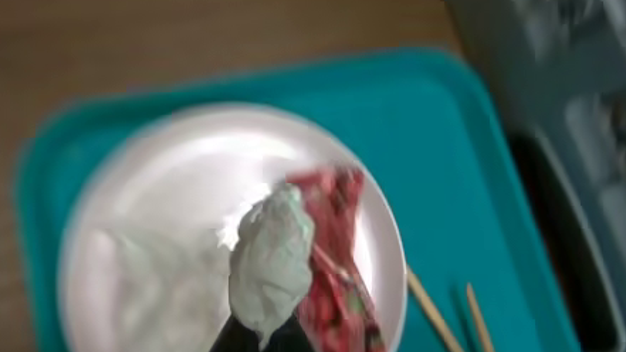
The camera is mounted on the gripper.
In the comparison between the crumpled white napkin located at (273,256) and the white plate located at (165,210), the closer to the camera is the crumpled white napkin.
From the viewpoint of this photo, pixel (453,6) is 36 cm away.
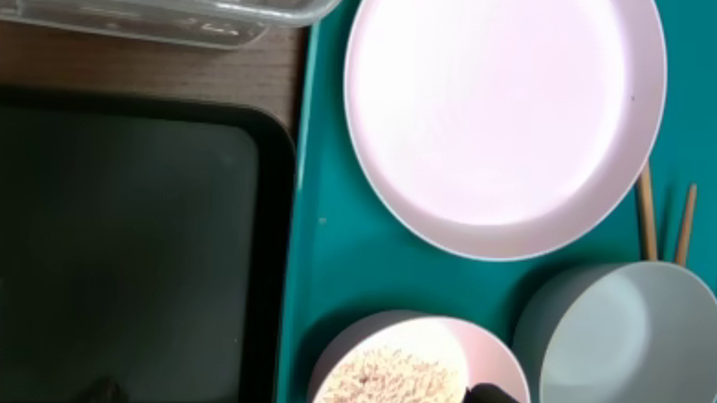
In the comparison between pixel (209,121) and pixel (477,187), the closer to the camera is pixel (209,121).
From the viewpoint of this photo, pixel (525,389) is 32 cm away.
